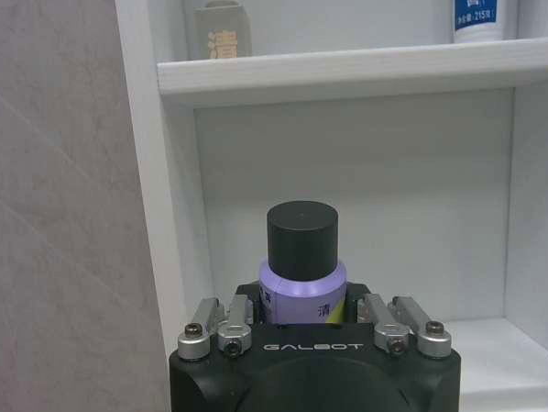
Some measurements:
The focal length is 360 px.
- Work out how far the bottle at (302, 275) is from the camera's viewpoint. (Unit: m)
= 0.184
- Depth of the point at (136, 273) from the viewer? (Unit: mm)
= 323
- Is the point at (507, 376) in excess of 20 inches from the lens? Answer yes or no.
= no
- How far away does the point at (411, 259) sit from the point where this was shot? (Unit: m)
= 0.323
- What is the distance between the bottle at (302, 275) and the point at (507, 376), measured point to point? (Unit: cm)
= 19.1
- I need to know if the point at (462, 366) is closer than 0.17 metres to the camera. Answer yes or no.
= no
